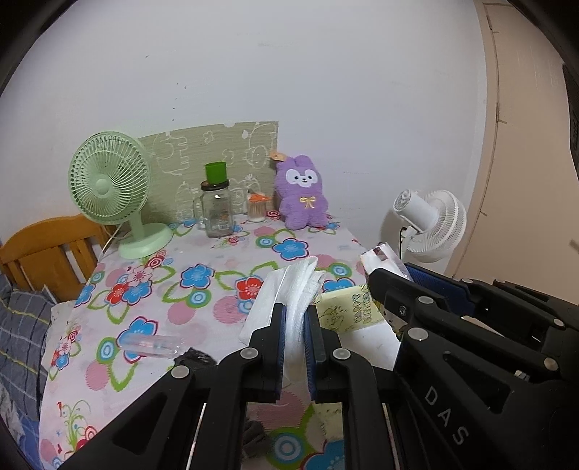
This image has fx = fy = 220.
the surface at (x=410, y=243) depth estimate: 74 cm
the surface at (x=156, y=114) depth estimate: 44 cm
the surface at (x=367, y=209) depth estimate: 81 cm
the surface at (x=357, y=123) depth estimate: 61 cm
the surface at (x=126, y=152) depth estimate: 31 cm
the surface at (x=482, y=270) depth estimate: 86 cm
